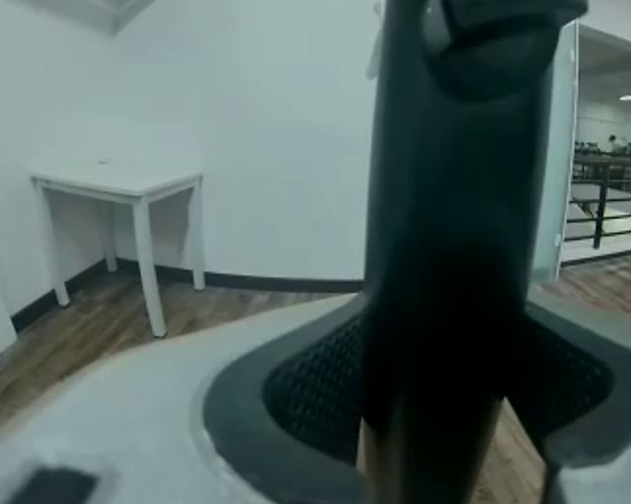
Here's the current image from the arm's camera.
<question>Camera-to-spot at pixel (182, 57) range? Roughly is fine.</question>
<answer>about 6 feet</answer>
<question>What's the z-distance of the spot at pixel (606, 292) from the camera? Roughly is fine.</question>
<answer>about 5 feet</answer>
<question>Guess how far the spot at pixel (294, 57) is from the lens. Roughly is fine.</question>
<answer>about 5 feet</answer>
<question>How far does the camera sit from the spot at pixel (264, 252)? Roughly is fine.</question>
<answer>about 7 feet</answer>
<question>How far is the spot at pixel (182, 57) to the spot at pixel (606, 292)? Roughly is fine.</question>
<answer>about 11 feet</answer>
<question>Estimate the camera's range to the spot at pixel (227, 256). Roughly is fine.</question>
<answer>about 7 feet</answer>
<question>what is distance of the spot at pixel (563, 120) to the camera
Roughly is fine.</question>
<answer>about 5 feet</answer>
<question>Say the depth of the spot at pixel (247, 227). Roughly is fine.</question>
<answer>about 7 feet</answer>
